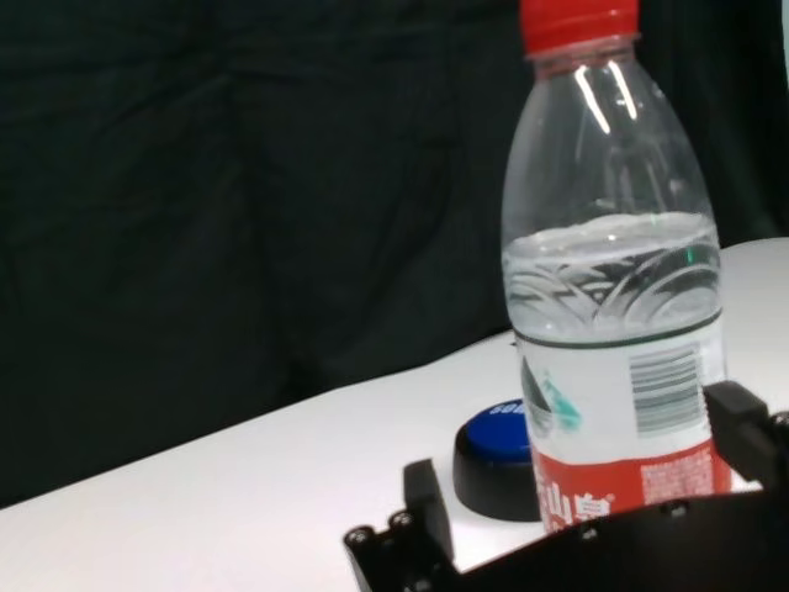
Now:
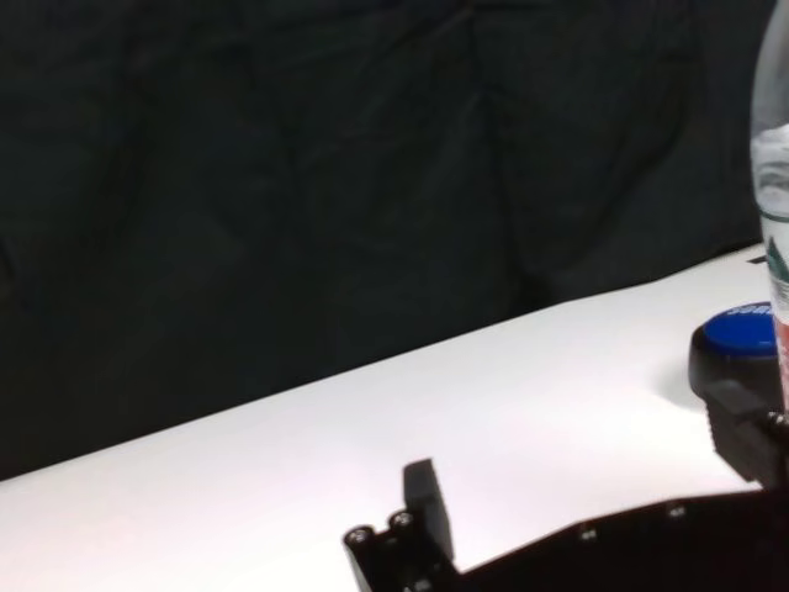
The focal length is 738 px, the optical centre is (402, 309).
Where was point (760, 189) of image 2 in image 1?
[510, 302]
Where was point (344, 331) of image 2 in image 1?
[73, 433]
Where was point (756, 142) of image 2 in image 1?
[506, 254]
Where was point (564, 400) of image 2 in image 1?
[326, 513]
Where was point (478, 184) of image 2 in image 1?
[239, 263]
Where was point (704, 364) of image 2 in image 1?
[469, 472]
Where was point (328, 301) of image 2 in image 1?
[51, 399]
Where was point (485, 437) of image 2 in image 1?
[232, 568]
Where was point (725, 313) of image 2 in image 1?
[487, 412]
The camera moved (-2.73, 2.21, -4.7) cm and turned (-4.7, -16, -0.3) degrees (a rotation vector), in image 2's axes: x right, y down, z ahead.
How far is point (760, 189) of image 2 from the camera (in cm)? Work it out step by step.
In image 1: (510, 302)
Lens distortion: small
With the camera's turn undone = (510, 302) rotated by (4.7, 16, 0.3) degrees = (737, 239)
Disparity in y = 239 - 189 = 50 px
Pixels from centre = 239 - 309 = -70 px
Depth = (focal length * move down - pixels from centre * move ahead) / disparity = (738 * 2.21 - (-70) * (-4.7)) / 50 = (1630.98 - 329) / 50 = 1301.98 / 50 = 26.0 cm
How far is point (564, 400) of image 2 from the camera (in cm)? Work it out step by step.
In image 1: (326, 513)
Lens distortion: small
With the camera's turn undone = (326, 513) rotated by (4.7, 16, 0.3) degrees = (532, 451)
Disparity in y = 451 - 400 = 51 px
Pixels from centre = 451 - 309 = 142 px
Depth = (focal length * move down - pixels from centre * move ahead) / disparity = (738 * 2.21 - 142 * (-4.7)) / 51 = (1630.98 - (-667.4)) / 51 = 2298.38 / 51 = 45.1 cm
